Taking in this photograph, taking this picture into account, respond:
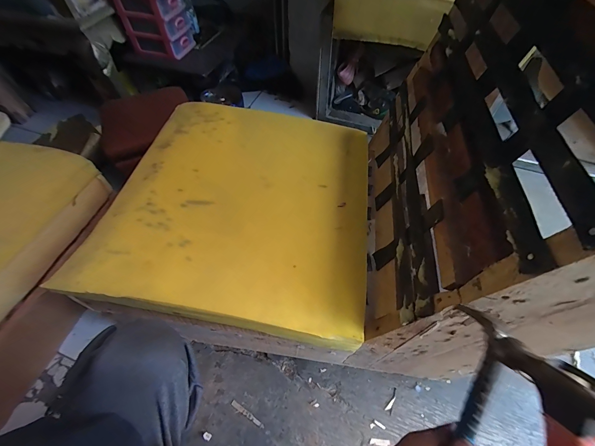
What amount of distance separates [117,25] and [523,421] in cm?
164.0

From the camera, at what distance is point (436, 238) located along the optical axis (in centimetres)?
33.8

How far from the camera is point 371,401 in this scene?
0.590m

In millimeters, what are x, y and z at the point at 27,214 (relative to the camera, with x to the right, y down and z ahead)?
(-491, -16, 497)

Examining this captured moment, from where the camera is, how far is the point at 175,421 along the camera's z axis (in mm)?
323

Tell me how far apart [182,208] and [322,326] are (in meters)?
0.320

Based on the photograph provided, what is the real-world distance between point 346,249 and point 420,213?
0.151m

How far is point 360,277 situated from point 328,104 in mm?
902

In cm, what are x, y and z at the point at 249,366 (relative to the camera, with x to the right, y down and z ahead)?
(-11.0, 32.9, 62.7)

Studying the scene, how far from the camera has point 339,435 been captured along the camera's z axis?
555mm

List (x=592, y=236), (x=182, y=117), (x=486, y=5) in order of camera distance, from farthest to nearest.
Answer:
(x=182, y=117)
(x=486, y=5)
(x=592, y=236)

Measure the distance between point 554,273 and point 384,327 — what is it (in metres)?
0.231

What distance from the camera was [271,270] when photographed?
1.487 ft

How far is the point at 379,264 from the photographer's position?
0.457 metres

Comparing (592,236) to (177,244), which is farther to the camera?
(177,244)

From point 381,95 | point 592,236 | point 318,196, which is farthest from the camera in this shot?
point 381,95

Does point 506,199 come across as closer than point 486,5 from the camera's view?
Yes

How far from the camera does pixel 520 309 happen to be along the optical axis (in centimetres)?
25.7

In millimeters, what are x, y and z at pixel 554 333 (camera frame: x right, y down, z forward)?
(272, 117, 289)

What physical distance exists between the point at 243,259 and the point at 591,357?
83.7cm

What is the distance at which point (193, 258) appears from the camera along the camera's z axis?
1.469 feet

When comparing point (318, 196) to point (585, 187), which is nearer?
point (585, 187)

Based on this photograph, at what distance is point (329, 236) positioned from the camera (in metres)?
0.507
